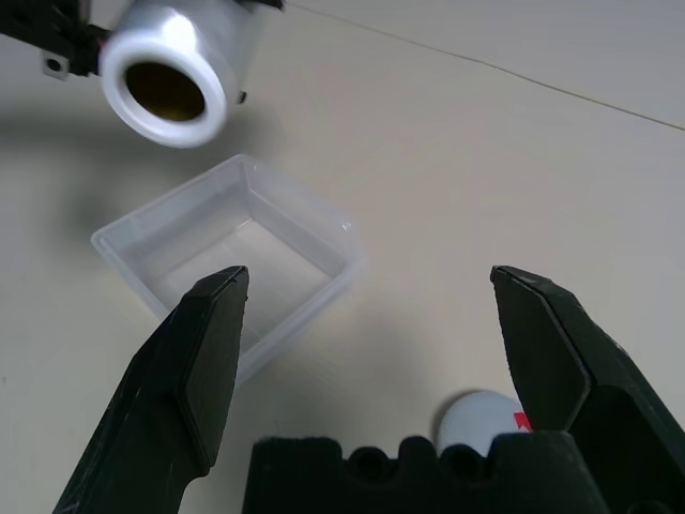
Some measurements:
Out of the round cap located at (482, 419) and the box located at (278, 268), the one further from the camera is the box.
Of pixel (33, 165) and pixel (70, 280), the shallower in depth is pixel (70, 280).
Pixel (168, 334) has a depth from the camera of 3.6 inches.
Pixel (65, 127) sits 14.6 inches from the camera.
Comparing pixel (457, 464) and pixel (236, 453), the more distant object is pixel (236, 453).
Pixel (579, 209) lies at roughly 11.3 inches from the camera.
